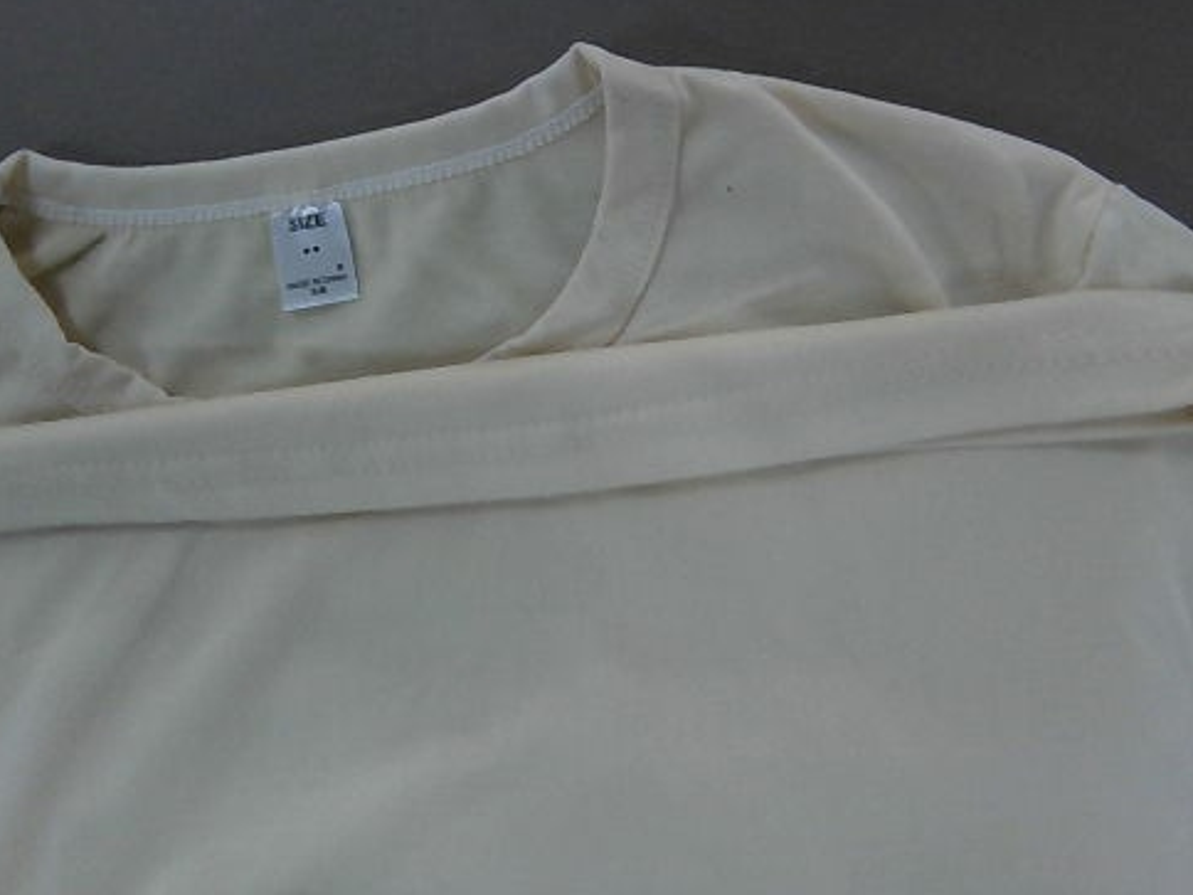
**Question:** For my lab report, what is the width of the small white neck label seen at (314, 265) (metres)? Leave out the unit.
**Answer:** 0.019

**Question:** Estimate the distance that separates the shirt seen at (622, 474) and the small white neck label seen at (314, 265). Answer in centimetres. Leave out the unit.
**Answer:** 9.8

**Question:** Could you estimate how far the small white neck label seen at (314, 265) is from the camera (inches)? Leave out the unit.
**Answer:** 11.8

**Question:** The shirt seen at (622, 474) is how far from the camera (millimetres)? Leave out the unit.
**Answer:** 292

